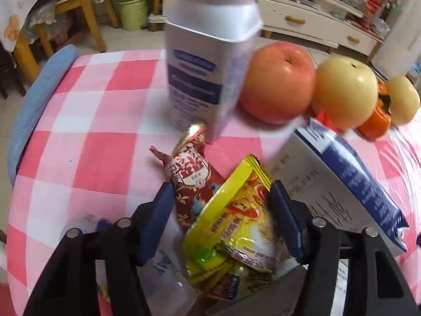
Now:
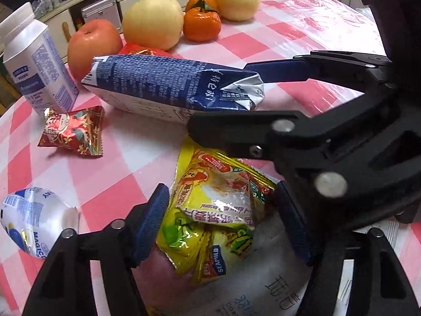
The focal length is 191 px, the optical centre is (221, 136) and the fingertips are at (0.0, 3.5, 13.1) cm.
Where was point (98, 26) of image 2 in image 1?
[304, 64]
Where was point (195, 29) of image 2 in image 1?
[370, 124]
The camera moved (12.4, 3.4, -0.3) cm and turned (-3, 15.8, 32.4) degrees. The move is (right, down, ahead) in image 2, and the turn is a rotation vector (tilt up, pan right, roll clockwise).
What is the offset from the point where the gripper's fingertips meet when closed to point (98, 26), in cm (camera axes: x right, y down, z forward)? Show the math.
In image 1: (304, 64)
Lens distortion: too large to triangulate
Estimated depth ~ 15.2 cm
Right of the camera ~ -13.8 cm
Down from the camera ~ -12.3 cm
From the fingertips = (right, down, depth) - fingertips = (-13.8, -12.3, 15.2) - (0.0, 3.5, 13.1) = (-13.8, -15.8, 2.1) cm
Would the fingertips close on that exact spot? no
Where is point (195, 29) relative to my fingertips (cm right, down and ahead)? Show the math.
In image 1: (370, 124)
Lens distortion: too large to triangulate
Estimated depth ~ 21.5 cm
Right of the camera ~ -3.4 cm
Down from the camera ~ -13.7 cm
From the fingertips = (right, down, depth) - fingertips = (-3.4, -13.7, 21.5) - (0.0, 3.5, 13.1) = (-3.4, -17.2, 8.4) cm
Would the fingertips close on that exact spot? no
